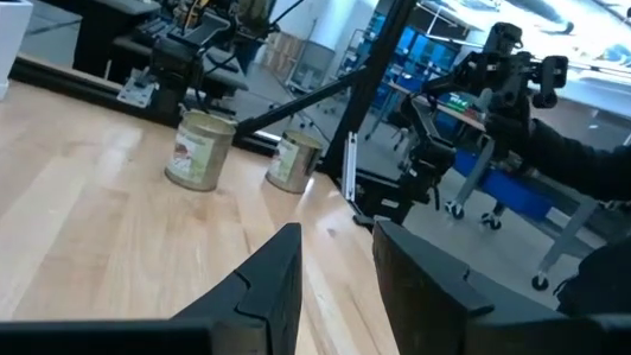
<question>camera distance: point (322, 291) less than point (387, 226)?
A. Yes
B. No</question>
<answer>B.</answer>
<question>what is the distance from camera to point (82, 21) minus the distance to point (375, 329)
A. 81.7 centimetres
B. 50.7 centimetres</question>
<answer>B.</answer>
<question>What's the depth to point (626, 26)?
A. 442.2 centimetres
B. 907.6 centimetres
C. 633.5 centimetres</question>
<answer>A.</answer>
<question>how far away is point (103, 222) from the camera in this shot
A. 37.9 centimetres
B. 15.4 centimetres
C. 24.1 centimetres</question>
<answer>A.</answer>
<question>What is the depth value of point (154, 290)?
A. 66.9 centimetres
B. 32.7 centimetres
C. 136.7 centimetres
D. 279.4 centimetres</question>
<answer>B.</answer>
